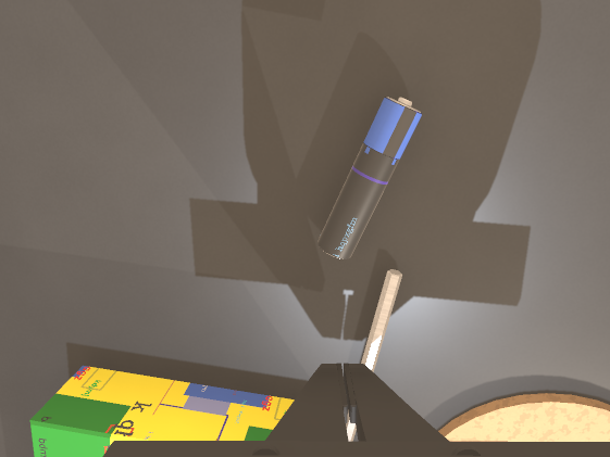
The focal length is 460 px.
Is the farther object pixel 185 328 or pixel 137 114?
pixel 185 328

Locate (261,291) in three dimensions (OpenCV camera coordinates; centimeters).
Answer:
(-1.4, 2.0, 14.3)

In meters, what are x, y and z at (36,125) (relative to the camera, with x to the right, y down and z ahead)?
(-0.079, -0.030, 0.135)

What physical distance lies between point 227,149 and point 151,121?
0.023 m

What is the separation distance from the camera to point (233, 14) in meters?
0.118

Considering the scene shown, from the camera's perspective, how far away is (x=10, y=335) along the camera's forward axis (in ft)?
0.530

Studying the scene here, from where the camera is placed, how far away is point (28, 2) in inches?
4.89

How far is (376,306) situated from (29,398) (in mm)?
132

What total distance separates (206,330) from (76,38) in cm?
9.4

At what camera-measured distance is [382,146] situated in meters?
0.114

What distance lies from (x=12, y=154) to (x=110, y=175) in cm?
3.1

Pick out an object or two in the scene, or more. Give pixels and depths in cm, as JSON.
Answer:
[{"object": "battery", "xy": [369, 176], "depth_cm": 11.7}]

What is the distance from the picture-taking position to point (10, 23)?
12.7cm

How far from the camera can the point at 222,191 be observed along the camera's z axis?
134mm

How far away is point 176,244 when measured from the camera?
5.59 inches

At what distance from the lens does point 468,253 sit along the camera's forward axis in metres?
0.131
